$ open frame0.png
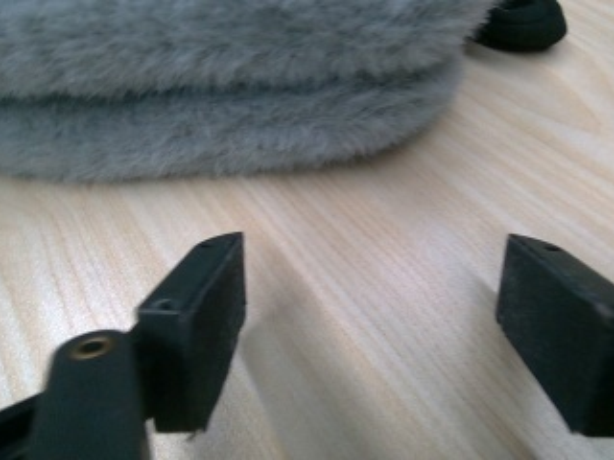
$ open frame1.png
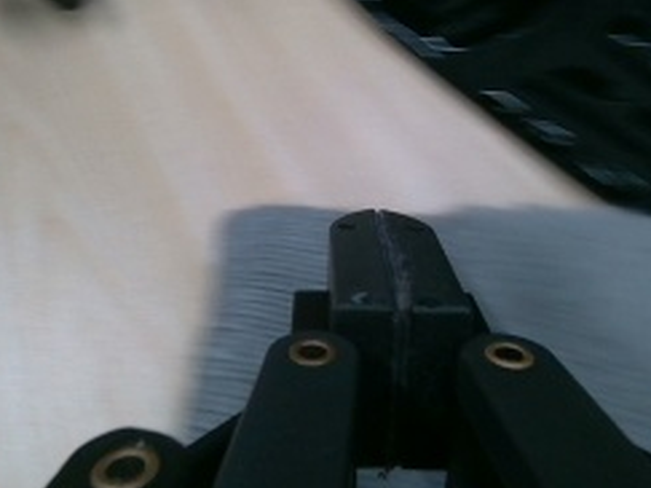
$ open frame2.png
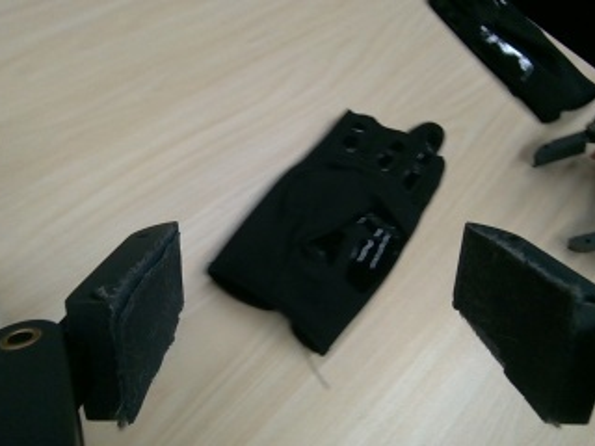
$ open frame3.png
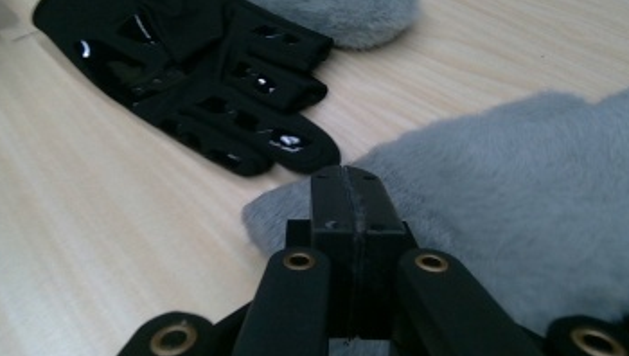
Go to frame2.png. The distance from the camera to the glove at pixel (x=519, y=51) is 16.1 in.
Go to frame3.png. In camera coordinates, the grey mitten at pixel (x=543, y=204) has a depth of 6.3 in.
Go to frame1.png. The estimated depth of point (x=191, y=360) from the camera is 5.9 in.
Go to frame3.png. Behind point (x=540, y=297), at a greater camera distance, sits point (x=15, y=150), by 2.7 in.
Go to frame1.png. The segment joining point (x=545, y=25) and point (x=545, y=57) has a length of 0.5 in.
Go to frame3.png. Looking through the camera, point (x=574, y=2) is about 9.8 in away.
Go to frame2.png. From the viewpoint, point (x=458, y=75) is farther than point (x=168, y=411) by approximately 7.1 in.
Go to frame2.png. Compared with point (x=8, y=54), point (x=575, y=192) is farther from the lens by 2.6 in.
